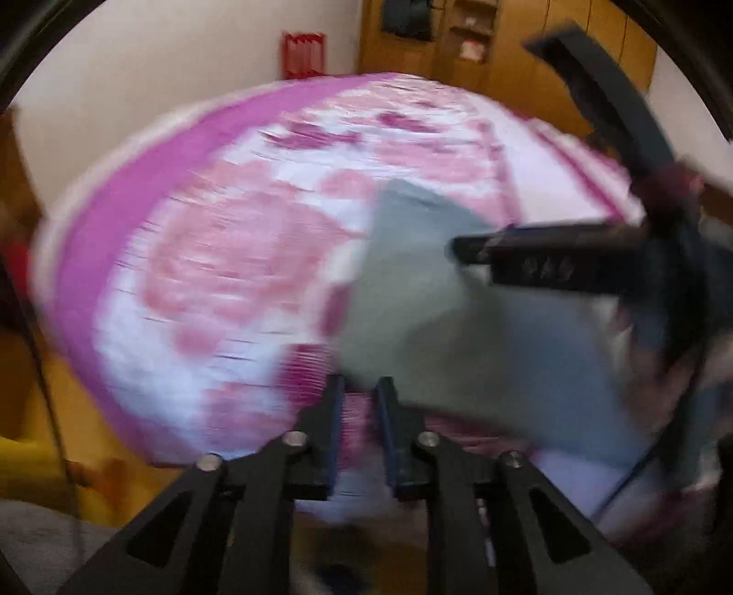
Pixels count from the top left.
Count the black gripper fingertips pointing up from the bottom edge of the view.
two
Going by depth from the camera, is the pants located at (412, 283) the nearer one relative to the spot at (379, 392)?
no
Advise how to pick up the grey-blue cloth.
pinch an edge and lift gently
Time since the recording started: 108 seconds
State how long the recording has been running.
The recording has been running for 108 seconds.
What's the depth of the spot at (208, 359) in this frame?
0.123 meters
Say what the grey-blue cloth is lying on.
pink and white floral bedding
